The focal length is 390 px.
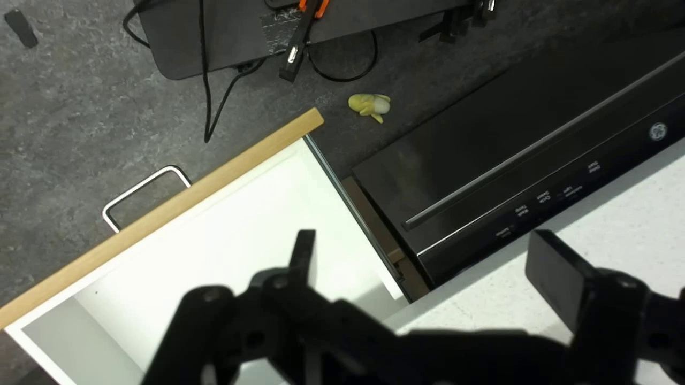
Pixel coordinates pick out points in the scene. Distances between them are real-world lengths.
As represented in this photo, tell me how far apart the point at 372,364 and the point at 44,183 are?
139.6 cm

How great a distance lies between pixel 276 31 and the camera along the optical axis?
0.452 meters

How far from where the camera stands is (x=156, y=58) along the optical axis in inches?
17.69

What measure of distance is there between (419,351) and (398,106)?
3.821 feet

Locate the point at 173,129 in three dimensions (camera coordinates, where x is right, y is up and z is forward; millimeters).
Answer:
(-497, 186, 1149)

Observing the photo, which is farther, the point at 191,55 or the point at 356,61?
the point at 356,61

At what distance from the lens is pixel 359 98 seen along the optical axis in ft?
3.771

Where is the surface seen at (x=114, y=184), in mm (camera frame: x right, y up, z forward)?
(-683, 25, 1171)

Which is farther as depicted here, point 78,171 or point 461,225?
point 78,171

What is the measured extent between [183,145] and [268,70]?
33.6cm

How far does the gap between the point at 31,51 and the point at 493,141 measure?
3.984 feet

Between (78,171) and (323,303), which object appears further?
(78,171)

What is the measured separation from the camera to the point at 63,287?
39.4cm

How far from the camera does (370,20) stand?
46.3cm

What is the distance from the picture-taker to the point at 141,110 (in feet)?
3.711

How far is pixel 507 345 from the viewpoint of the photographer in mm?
92

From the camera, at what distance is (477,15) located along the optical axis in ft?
1.473
